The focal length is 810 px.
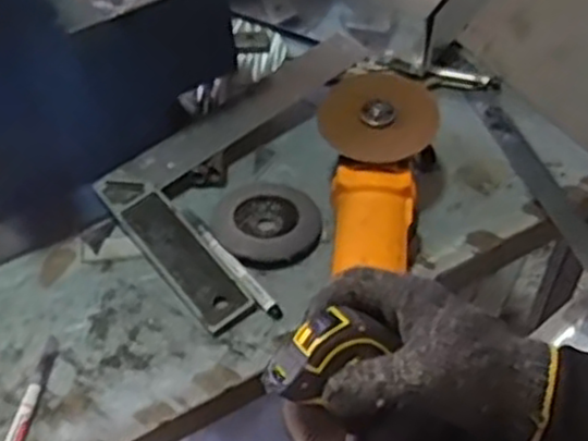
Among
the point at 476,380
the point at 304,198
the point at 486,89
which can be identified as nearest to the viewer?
the point at 476,380

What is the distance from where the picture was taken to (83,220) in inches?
28.78

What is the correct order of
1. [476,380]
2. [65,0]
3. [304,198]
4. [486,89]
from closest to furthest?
[476,380], [65,0], [304,198], [486,89]

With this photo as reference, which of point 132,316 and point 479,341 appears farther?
point 132,316

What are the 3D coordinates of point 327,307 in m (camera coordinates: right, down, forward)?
(0.021, 0.055, 0.511)

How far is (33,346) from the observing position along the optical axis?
0.644m

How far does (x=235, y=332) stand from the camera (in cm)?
65.0

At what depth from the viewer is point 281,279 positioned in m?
0.677

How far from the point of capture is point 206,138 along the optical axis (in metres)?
0.758

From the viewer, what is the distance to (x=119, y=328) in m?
0.657

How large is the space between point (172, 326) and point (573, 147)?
410mm

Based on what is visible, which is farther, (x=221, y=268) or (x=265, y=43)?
(x=265, y=43)

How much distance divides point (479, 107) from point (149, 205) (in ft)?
1.114

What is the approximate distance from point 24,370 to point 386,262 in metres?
0.296

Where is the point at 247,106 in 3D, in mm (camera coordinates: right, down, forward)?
(-45, -111, 790)

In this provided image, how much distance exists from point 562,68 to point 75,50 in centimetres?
103.1

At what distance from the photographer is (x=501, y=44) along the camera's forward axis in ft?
4.778

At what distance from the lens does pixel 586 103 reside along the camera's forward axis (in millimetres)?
1444

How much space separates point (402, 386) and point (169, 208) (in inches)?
12.19

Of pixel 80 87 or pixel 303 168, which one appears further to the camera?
pixel 303 168

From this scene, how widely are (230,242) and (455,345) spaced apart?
0.873ft

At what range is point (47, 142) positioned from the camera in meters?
0.682

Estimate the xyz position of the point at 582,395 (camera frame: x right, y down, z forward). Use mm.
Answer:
(164, 100, 467)
